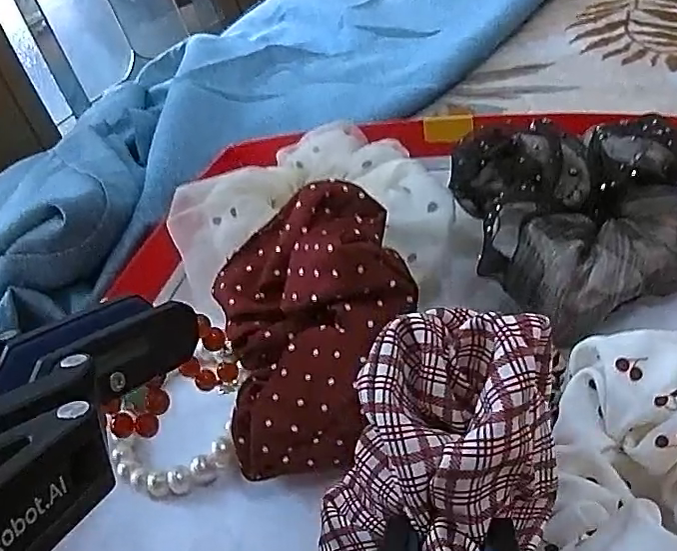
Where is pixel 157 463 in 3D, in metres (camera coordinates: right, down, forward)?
(-0.068, 0.065, 0.209)

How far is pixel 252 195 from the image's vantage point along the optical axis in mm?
260

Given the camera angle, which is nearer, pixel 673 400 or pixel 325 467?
pixel 673 400

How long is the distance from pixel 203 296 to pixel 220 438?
0.086m

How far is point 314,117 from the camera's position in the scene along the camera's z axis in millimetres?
390

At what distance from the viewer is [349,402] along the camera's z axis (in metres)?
0.169

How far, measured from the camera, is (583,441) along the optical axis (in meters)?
0.124

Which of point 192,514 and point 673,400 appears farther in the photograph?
point 192,514

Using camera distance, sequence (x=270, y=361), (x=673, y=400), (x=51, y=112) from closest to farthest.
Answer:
1. (x=673, y=400)
2. (x=270, y=361)
3. (x=51, y=112)

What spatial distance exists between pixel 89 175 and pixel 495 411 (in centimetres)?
30.7

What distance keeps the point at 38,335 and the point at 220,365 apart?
2.89 inches

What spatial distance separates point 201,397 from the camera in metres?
0.228

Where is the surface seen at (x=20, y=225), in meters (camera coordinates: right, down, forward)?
(-0.163, -0.031, 0.284)

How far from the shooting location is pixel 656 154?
0.189 m

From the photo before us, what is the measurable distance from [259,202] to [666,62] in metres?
0.292

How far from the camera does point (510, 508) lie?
0.341ft

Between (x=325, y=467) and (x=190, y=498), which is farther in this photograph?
(x=190, y=498)

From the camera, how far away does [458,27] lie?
455mm

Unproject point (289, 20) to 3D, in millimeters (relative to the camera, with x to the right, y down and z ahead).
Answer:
(-61, -279, 630)

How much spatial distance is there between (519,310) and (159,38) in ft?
3.224

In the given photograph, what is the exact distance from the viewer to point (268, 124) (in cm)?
39.9

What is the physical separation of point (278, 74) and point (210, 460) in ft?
1.175

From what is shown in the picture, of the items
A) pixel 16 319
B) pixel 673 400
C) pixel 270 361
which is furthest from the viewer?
pixel 16 319
